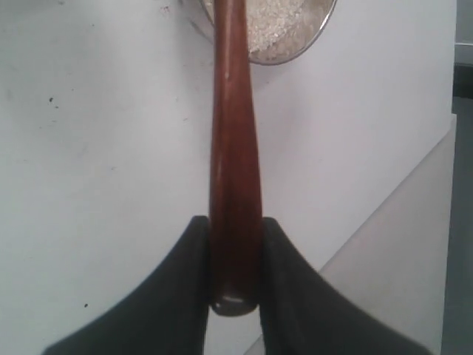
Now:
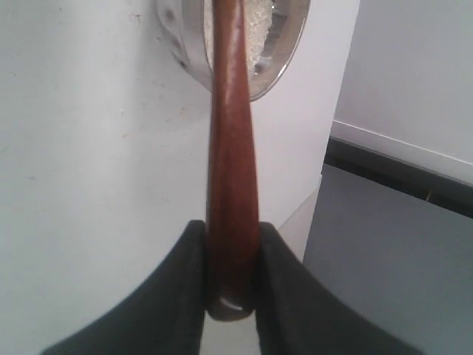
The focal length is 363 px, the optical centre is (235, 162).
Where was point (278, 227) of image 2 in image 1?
[400, 181]
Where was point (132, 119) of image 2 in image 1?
[188, 102]
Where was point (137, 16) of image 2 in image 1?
[166, 8]
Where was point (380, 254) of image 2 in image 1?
out of view
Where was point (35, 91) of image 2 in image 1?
[94, 98]
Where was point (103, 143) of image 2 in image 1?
[166, 129]
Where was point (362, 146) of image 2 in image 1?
out of view
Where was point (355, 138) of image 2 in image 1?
out of view
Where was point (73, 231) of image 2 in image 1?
[160, 207]
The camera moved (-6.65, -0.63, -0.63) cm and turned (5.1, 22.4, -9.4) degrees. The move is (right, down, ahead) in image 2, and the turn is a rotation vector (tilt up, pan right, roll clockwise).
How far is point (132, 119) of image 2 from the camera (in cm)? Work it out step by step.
Match in image 1: (188, 102)
Lens distortion: small
With the camera's turn undone = (188, 102) rotated by (-5.1, -22.4, 9.4) degrees = (39, 109)
Shift in x = 39 - 132 = -93 px
Pixels from centre = 39 - 235 = -196 px
Depth = (focal length · move right - pixels from centre · move ahead) / shift = (363 · (-6.65) - (-196) · (-0.63)) / (-93) = (-2413.95 - 123.48) / (-93) = -2537.43 / (-93) = 27.3 cm
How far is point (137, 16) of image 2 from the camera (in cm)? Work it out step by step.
Match in image 1: (166, 8)
Lens distortion: small
With the camera's turn undone = (166, 8) rotated by (-5.1, -22.4, 9.4) degrees = (34, 2)
Shift in x = 34 - 137 = -103 px
Pixels from centre = 34 - 235 = -201 px
Depth = (focal length · move right - pixels from centre · move ahead) / shift = (363 · (-6.65) - (-201) · (-0.63)) / (-103) = (-2413.95 - 126.63) / (-103) = -2540.58 / (-103) = 24.7 cm
